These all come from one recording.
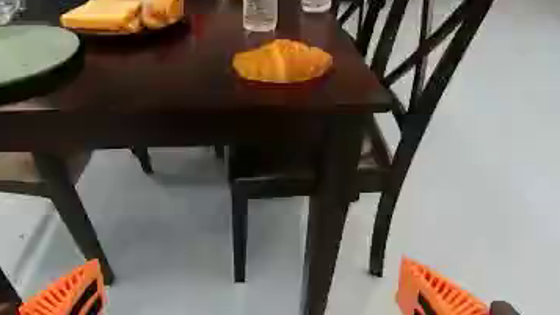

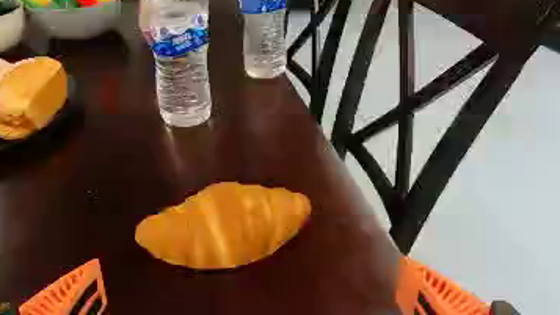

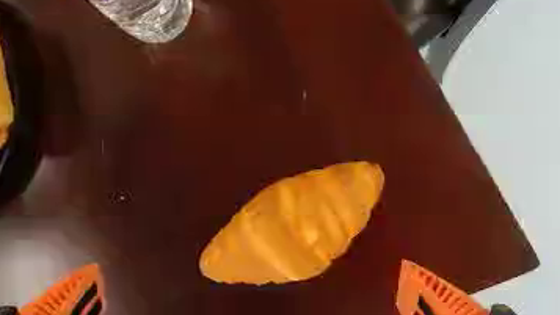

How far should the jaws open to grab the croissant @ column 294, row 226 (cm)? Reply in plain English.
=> Probably around 7.0 cm.
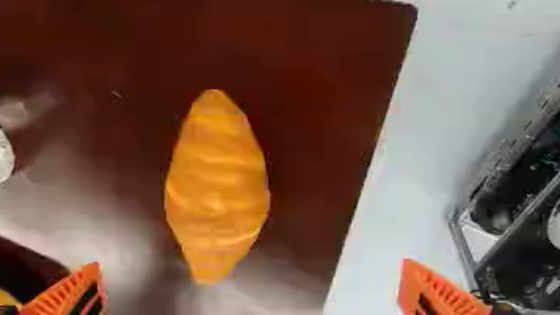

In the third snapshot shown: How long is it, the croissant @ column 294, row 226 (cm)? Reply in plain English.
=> Roughly 12.1 cm.
